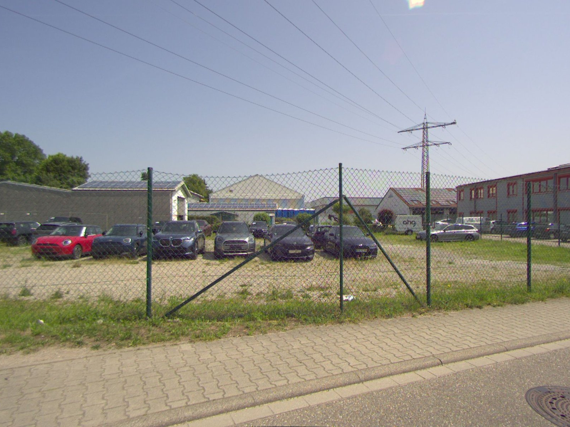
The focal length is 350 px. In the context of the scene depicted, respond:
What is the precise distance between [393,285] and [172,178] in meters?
35.8

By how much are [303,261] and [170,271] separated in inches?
211

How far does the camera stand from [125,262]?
526 inches

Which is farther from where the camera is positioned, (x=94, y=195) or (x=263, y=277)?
(x=94, y=195)

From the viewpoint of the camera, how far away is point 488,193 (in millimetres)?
46321

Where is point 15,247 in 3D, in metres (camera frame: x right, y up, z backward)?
(-13.55, -1.65, -17.82)

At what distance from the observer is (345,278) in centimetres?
1025

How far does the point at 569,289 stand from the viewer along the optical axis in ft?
21.7

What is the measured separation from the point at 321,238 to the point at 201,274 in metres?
10.9

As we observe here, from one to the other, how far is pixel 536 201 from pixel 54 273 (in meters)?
44.4

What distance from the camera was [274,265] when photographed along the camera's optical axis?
1298 centimetres

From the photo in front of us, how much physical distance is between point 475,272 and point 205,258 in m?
10.1

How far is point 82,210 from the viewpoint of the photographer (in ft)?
120

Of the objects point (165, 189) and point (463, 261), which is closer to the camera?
point (463, 261)

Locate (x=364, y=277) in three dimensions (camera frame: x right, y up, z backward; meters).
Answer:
(2.37, -1.84, -10.39)

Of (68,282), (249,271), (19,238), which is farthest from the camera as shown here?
(19,238)

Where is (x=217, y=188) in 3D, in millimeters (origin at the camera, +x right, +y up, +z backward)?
(-14325, 5136, -75298)

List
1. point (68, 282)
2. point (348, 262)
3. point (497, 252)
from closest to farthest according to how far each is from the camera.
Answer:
point (68, 282)
point (348, 262)
point (497, 252)

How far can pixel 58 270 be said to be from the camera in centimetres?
1125

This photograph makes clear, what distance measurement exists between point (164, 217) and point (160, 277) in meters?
28.4

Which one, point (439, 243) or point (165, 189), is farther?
point (165, 189)

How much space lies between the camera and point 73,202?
36520 millimetres

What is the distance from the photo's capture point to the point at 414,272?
457 inches
